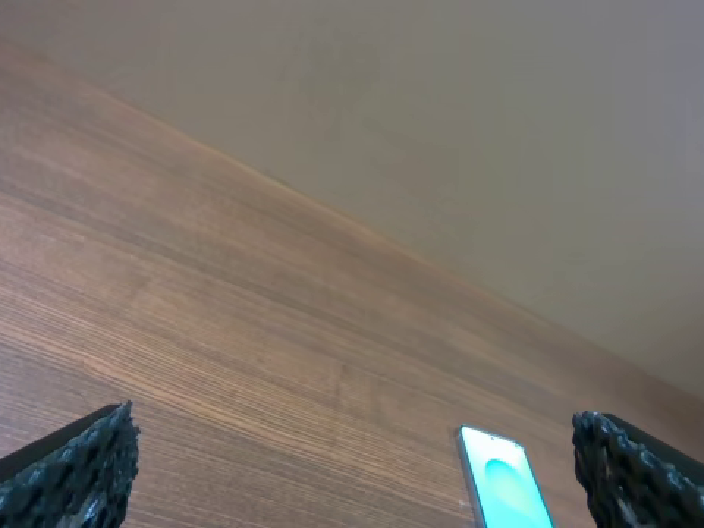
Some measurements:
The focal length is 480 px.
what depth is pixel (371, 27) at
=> 20.3in
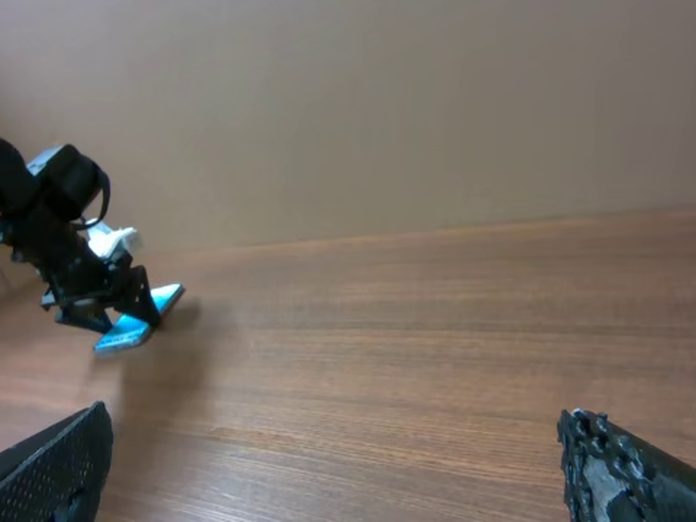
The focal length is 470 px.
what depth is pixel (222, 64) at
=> 25.2in
